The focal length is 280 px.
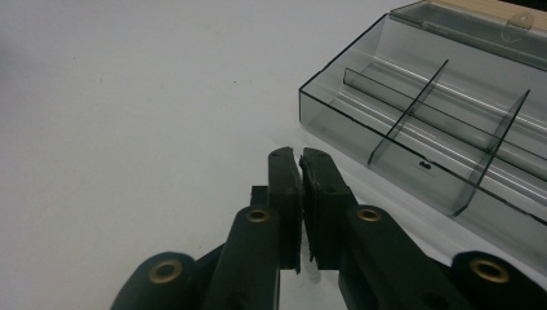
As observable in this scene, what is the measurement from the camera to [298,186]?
8.1 centimetres

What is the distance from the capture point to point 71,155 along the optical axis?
22.6 cm

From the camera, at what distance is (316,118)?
0.20 m

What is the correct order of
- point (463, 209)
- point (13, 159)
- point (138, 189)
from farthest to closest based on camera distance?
point (13, 159)
point (138, 189)
point (463, 209)

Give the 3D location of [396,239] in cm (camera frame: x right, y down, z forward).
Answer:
(2.7, 1.9, 6.1)

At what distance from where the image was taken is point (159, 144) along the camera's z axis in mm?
228

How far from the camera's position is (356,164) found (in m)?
0.21

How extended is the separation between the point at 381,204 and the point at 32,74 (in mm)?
362

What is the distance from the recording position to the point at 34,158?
227 millimetres

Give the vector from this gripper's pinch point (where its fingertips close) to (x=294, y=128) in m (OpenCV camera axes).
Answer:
(0.009, -0.028, 0.117)

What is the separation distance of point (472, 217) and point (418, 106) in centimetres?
9.7

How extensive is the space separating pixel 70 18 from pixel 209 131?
289 millimetres

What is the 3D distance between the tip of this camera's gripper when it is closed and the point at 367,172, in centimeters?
10.7

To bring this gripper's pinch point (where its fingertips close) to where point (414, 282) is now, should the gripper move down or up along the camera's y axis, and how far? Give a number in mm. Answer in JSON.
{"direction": "down", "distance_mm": 16}

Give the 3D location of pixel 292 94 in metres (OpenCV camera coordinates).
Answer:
(0.017, -0.054, 0.253)

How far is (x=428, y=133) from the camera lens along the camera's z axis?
0.21 m

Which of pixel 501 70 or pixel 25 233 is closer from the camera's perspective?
pixel 25 233

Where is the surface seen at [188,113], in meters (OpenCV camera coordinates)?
(-0.074, -0.037, 0.247)

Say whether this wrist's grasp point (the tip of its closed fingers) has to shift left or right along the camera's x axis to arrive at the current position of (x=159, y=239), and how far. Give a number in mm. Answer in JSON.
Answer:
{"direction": "left", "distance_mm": 83}

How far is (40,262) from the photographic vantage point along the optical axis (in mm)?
177

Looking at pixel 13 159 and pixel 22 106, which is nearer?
pixel 13 159

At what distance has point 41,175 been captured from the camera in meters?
0.22

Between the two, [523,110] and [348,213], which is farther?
[523,110]

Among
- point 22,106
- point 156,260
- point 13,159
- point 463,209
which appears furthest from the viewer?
point 22,106

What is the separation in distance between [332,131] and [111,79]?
0.23m

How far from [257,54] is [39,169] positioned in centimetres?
21.6

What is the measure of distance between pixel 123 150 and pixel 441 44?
275 millimetres
